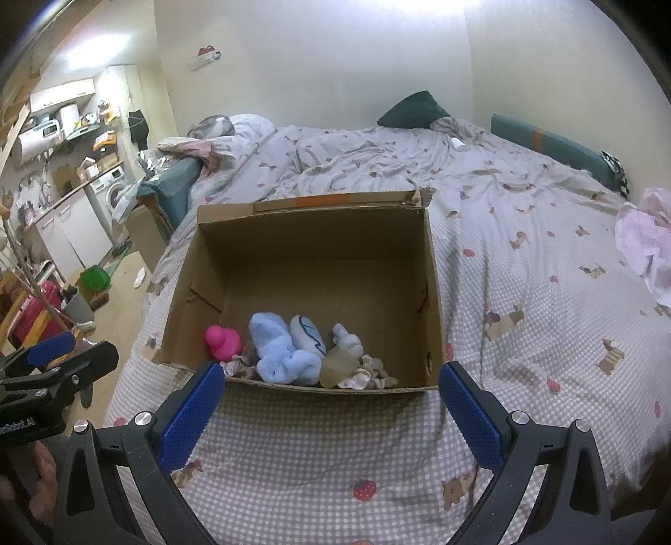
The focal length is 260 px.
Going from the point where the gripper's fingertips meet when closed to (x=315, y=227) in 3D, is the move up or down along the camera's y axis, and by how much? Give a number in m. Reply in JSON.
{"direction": "up", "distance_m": 0.111}

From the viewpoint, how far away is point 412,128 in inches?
50.93

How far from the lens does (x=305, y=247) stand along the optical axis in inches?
13.18

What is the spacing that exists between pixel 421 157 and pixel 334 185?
1.658 ft

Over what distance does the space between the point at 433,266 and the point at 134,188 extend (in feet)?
3.458

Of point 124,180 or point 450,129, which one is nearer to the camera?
point 450,129

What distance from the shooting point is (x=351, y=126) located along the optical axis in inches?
57.31

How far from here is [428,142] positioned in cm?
112.0

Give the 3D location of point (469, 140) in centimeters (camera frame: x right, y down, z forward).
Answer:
(74.2, -82.3, 109.7)

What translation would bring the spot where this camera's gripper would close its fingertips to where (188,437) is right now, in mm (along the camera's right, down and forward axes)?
(-50, 13, -63)

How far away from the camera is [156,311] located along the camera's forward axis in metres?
0.409

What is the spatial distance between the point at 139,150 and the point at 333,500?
367.5cm

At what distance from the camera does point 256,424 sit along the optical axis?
0.245 meters

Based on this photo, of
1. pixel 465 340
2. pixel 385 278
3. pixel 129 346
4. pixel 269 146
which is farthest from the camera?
pixel 129 346

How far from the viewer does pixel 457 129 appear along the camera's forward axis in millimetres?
1205

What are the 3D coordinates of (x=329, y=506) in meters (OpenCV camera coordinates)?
(-0.004, 0.198, 0.175)

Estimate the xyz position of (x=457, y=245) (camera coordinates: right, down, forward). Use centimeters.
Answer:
(20.7, -7.6, 39.2)

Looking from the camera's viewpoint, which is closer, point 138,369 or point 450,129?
point 138,369

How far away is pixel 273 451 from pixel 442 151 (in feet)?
4.081

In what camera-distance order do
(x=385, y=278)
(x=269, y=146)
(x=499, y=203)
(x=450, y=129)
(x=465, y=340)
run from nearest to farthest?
(x=465, y=340), (x=385, y=278), (x=499, y=203), (x=269, y=146), (x=450, y=129)

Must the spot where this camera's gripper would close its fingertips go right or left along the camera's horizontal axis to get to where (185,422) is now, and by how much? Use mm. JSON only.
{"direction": "left", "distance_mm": 50}

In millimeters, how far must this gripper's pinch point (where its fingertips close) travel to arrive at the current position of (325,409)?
149

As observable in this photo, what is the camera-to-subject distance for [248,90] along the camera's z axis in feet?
4.064

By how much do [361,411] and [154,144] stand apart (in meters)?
3.801

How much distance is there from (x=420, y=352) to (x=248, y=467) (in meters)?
0.227

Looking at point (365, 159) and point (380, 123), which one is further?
point (380, 123)

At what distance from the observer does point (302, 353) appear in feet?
0.783
